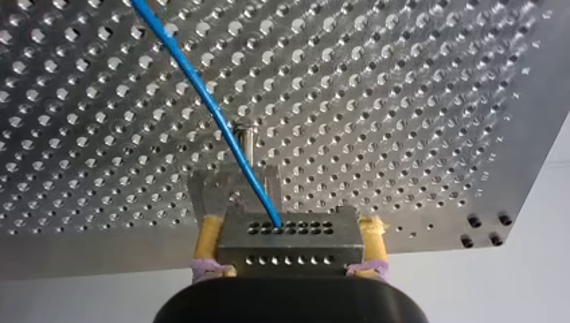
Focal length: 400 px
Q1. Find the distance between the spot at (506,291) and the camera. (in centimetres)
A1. 48.3

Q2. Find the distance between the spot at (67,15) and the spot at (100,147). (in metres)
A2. 0.097

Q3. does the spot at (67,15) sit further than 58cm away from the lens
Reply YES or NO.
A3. NO

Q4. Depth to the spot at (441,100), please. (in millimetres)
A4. 300

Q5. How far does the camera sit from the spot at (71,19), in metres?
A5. 0.245

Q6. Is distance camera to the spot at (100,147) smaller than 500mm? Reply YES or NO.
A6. YES

